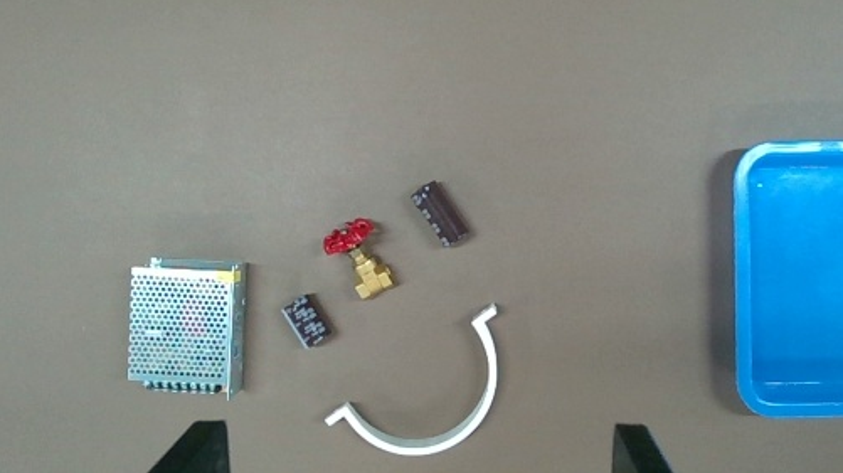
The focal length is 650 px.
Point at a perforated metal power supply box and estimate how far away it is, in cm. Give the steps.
Location: (189, 302)
Edges: (184, 391), (189, 260)
Span in pixels = √((189 - 184)² + (391 - 260)²) = 131 px
Actual span ≈ 12.5 cm
Distance = focal length · actual span / span in pixels = 650 · 12.5 / 131 = 62.0 cm
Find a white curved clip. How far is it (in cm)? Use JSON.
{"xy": [386, 441], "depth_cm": 63.6}
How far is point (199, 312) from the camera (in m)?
0.619
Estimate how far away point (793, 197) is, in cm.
64.6
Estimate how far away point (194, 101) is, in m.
0.655
